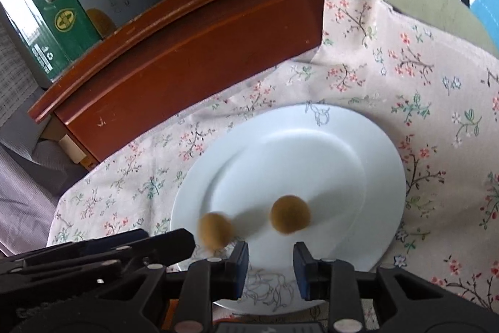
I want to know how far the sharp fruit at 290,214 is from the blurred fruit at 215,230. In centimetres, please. 5.8 cm or so.
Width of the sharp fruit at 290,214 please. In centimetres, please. I'd estimate 3.1 cm.
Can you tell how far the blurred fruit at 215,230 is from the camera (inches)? The camera is 7.9 in from the blurred fruit at 215,230.
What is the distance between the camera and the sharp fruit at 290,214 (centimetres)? 19.5 cm or so.
